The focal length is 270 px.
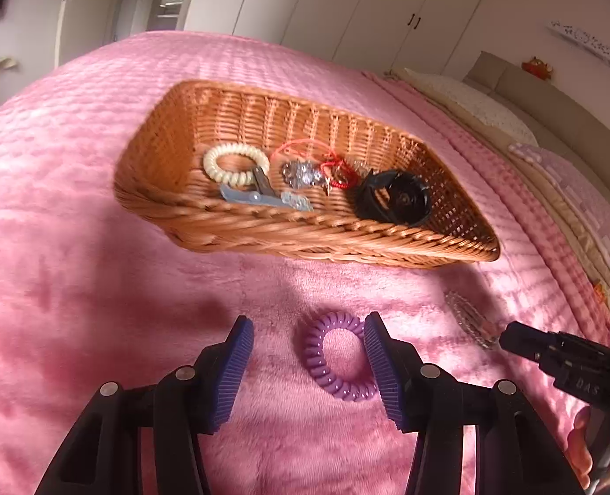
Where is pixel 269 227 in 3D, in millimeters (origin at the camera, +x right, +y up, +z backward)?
(-15, 9, -115)

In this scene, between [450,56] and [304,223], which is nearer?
[304,223]

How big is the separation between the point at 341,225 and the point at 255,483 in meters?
0.131

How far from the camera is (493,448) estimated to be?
0.044 m

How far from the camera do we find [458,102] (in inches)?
35.56

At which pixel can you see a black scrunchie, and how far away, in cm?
(394, 198), 23.4 cm

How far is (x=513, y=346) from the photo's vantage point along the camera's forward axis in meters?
0.160

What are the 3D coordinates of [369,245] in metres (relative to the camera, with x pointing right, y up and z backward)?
(0.033, 0.001, -0.135)

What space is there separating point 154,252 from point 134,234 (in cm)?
2.1

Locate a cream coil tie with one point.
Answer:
(236, 162)

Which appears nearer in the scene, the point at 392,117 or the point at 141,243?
the point at 141,243

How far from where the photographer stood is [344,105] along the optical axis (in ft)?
1.672

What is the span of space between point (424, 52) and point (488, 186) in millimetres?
1908

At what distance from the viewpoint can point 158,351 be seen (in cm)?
11.1

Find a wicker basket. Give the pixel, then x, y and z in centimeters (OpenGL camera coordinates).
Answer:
(319, 237), at (0.7, 0.5, -12.5)

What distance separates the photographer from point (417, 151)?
295 millimetres

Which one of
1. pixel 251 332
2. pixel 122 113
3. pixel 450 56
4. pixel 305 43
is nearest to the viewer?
pixel 251 332

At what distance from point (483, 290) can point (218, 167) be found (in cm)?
28.2

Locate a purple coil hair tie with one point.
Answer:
(339, 358)

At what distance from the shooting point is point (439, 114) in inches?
34.88

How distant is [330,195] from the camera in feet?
0.710
